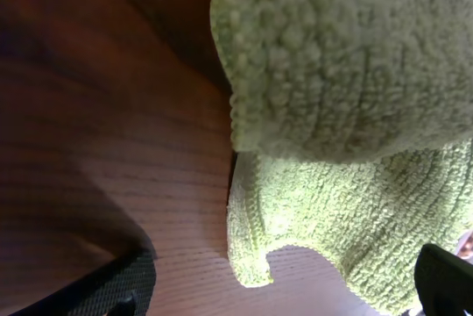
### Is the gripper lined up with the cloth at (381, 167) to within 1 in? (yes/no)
no

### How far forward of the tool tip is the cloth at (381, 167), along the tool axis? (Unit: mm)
roughly 33 mm

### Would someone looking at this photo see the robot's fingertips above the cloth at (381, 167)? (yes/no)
no

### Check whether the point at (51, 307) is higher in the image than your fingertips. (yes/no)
no

